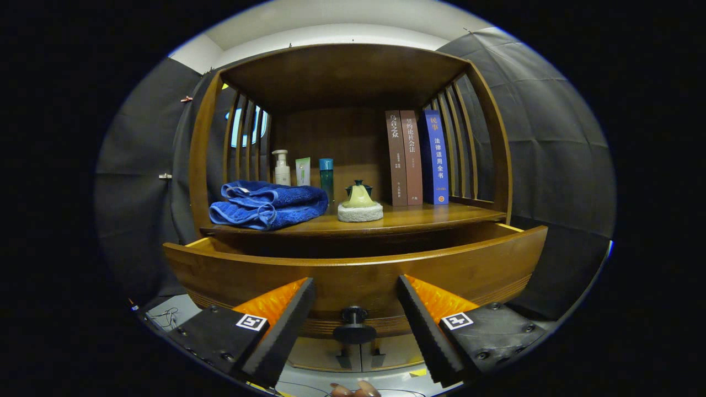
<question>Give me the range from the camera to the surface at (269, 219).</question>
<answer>21.9 centimeters</answer>
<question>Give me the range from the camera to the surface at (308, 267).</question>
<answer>13.7 centimeters</answer>
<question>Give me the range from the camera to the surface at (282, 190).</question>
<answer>26.4 centimeters</answer>
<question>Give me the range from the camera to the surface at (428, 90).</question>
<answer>38.0 centimeters</answer>
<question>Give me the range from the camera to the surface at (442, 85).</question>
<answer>33.5 centimeters</answer>
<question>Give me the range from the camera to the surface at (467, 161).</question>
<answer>36.8 centimeters</answer>
